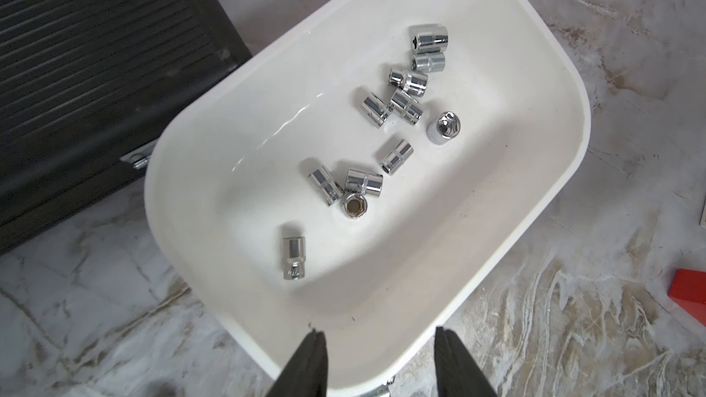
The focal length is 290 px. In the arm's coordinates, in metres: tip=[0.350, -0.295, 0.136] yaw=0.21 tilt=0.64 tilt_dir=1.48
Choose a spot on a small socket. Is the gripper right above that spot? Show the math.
Small socket: pixel (400, 153)
Spot straight below the gripper: (348, 278)
Error right in the picture ≈ 0.036 m
Error up in the picture ≈ 0.084 m
Picture right, in the arm's axes = (cos(yaw), sin(yaw)) = (cos(0.21), sin(0.21)) = (0.978, 0.208)
Picture up, in the arm's axes = (-sin(yaw), cos(yaw)) = (-0.208, 0.978)
Move = error right · picture right + error up · picture up = 0.036 · (0.978, 0.208) + 0.084 · (-0.208, 0.978) = (0.018, 0.090) m
New position = tip + move = (0.350, -0.295) + (0.018, 0.090) = (0.368, -0.205) m
Distance to move = √(0.018² + 0.090²) = 0.092 m
Lined up (within 0.02 m)? 0.092 ≥ 0.02, so no
